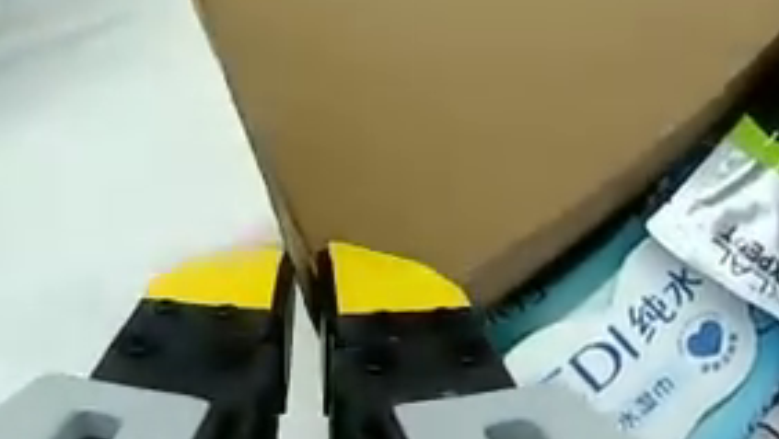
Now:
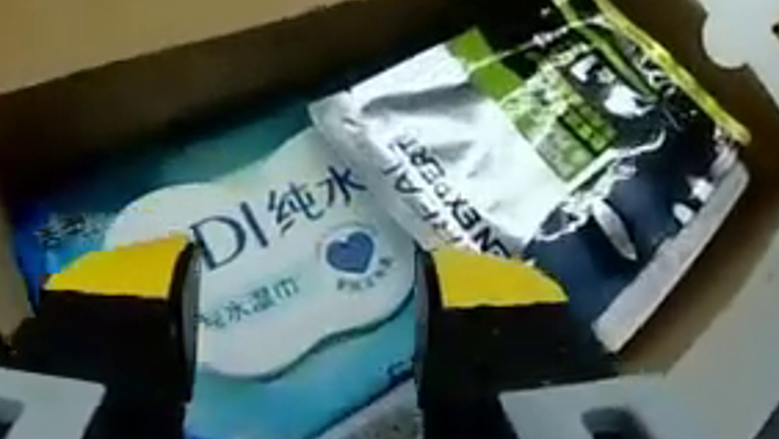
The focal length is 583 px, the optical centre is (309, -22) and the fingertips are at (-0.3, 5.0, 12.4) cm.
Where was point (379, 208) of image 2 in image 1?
[718, 295]
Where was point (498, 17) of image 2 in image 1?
[765, 103]
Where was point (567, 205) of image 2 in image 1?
out of view
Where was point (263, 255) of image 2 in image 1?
[638, 365]
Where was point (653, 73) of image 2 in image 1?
out of view
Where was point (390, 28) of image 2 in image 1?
[692, 139]
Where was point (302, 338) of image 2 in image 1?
[686, 421]
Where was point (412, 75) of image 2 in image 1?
[714, 173]
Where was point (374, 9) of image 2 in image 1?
[685, 130]
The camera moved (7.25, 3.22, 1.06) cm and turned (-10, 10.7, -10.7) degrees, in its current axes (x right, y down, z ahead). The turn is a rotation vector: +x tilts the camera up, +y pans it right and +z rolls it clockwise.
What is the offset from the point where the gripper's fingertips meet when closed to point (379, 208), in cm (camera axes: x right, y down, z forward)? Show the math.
Same point in image 1: (718, 295)
Lens distortion: too large to triangulate
Depth ~ 18.5 cm
Right of the camera ~ 2.4 cm
Down from the camera ~ 7.8 cm
Offset = (right, down, depth) - fingertips = (2.4, 7.8, 18.5) - (-0.3, 5.0, 12.4) = (2.7, 2.8, 6.1) cm
Between the fingers? no
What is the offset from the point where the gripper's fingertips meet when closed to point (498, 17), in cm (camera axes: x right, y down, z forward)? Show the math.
Same point in image 1: (765, 103)
Lens distortion: too large to triangulate
Depth ~ 23.7 cm
Right of the camera ~ 8.0 cm
Down from the camera ~ 1.7 cm
Offset = (right, down, depth) - fingertips = (8.0, 1.7, 23.7) - (-0.3, 5.0, 12.4) = (8.3, -3.3, 11.3) cm
Between the fingers? no
